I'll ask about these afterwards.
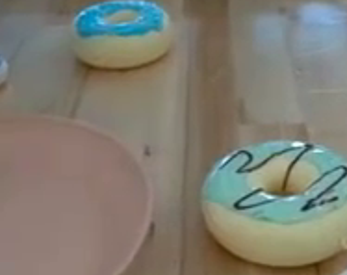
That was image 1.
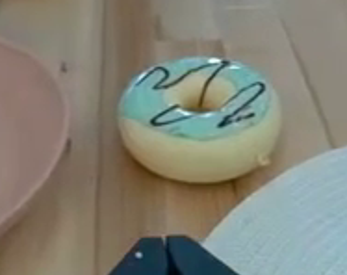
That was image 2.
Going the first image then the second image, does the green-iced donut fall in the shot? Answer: No
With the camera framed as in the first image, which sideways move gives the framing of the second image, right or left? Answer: Right
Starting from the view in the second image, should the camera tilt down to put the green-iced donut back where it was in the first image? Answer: No
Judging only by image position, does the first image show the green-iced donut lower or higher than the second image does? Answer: Lower
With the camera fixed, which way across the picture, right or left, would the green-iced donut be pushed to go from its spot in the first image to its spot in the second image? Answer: Left
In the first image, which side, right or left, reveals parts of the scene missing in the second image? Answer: Left
